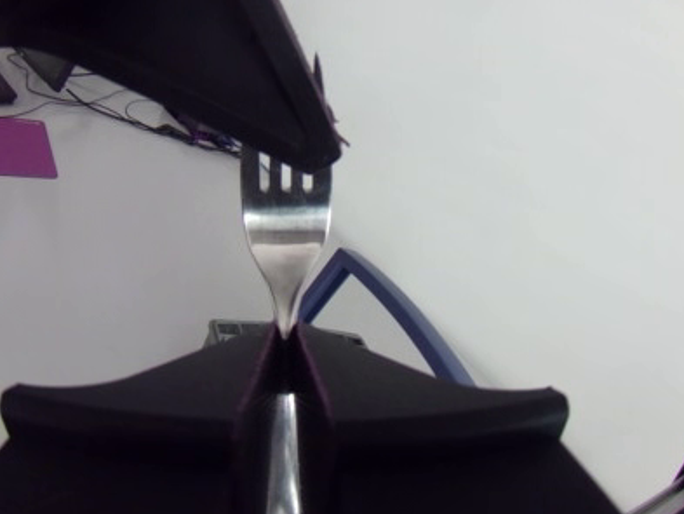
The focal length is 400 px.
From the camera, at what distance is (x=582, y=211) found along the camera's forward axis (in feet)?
1.921

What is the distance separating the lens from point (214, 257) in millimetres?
572

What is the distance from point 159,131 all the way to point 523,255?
0.860 meters

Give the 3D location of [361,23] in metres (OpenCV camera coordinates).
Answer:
(0.060, -0.552, 0.828)

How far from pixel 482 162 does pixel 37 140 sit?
83.1 centimetres

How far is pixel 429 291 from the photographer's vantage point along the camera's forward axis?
769 millimetres

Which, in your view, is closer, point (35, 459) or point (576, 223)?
point (35, 459)

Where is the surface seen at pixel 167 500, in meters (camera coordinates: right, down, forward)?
(-0.018, 0.027, 0.034)

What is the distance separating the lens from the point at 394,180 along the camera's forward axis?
0.806 m

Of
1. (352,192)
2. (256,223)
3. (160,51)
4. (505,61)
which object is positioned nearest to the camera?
(160,51)

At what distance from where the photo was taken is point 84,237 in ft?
1.439

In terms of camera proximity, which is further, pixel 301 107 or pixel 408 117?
pixel 408 117

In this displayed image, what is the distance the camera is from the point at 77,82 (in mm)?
899

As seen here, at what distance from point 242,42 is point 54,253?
0.438 metres

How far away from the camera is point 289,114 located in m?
0.104

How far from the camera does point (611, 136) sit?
540 millimetres

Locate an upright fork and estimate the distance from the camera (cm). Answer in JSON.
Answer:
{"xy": [282, 232], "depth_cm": 11.0}

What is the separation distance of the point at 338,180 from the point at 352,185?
4.3 cm
